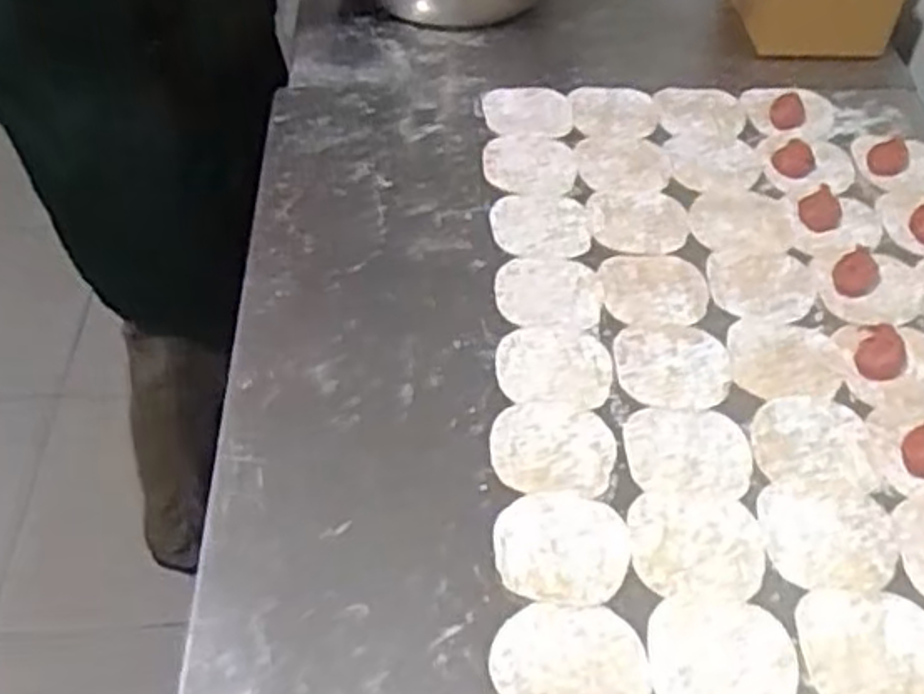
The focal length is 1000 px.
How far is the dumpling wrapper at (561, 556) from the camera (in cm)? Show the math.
Edge pixels: (493, 551), (631, 551)
Actual size ≈ 8.3 cm
Apparent size = 631 - 493 = 138 px
Depth = focal length * actual size / apparent size = 1000 * 8.3 / 138 = 60.1 cm
